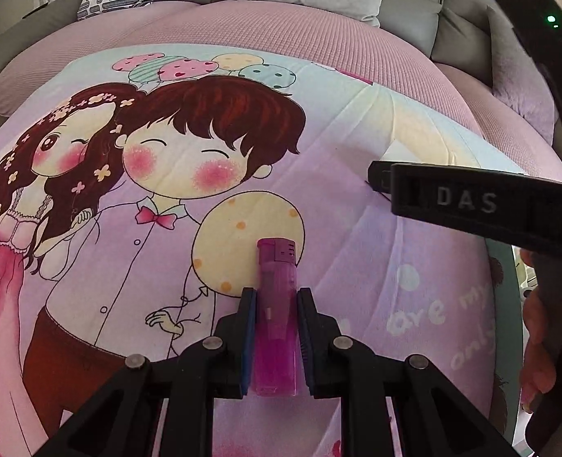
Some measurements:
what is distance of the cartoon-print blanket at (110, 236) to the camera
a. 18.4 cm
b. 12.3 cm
b. 12.3 cm
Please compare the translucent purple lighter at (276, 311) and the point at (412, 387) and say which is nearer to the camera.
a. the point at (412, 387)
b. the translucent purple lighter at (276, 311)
a. the point at (412, 387)
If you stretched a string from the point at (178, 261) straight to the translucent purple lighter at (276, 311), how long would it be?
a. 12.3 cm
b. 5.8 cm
b. 5.8 cm
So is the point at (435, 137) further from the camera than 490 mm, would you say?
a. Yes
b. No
b. No
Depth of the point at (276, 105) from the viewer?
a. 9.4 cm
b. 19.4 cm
b. 19.4 cm
